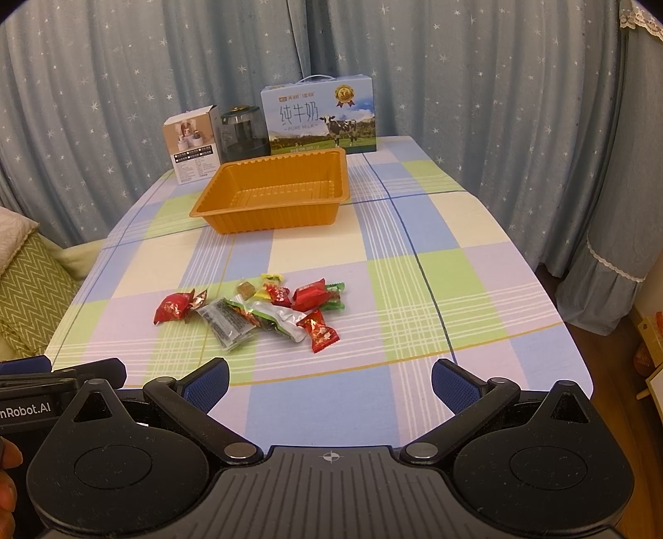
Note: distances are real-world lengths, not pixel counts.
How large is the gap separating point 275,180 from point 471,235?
415mm

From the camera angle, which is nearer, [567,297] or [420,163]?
[420,163]

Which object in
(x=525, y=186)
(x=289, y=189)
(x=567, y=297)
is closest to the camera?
(x=289, y=189)

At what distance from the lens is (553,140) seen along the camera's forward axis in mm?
864

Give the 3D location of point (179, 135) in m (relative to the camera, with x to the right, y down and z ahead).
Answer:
(-0.397, -0.394, 0.668)

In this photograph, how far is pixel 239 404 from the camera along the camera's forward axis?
30.1 cm

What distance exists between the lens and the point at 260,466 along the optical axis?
5.2cm

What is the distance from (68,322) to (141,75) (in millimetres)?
808

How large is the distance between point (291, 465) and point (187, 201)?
74.6 centimetres

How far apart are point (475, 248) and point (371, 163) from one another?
37.6 centimetres

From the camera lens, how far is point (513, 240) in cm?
123.8

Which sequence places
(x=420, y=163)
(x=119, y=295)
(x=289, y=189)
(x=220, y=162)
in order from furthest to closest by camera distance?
(x=220, y=162)
(x=420, y=163)
(x=289, y=189)
(x=119, y=295)

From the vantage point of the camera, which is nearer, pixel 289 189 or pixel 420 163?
pixel 289 189

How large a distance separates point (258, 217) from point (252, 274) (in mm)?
108

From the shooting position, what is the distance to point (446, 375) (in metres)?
0.114

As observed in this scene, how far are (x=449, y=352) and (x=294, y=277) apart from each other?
0.772 feet

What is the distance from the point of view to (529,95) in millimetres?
807

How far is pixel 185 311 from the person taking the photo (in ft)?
1.236

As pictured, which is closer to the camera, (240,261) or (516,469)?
(516,469)

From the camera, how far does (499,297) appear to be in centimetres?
36.6

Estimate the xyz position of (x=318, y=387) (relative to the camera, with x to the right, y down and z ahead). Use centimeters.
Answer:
(-1.4, 10.4, 31.0)

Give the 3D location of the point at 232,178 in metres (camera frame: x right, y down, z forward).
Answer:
(-0.219, -0.238, 0.628)

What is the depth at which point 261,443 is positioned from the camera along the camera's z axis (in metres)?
0.267
